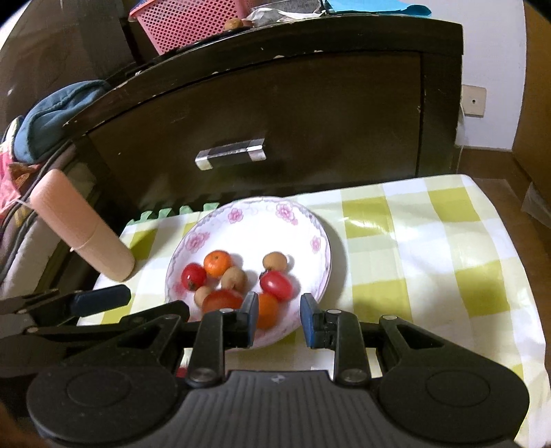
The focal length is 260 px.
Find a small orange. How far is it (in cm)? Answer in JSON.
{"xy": [217, 262], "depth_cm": 27.2}
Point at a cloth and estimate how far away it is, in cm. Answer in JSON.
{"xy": [425, 251], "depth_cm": 23.9}
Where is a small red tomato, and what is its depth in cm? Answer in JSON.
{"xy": [194, 274], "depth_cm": 26.5}
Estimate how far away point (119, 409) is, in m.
0.04
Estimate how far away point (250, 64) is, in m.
0.22
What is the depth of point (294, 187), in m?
0.34
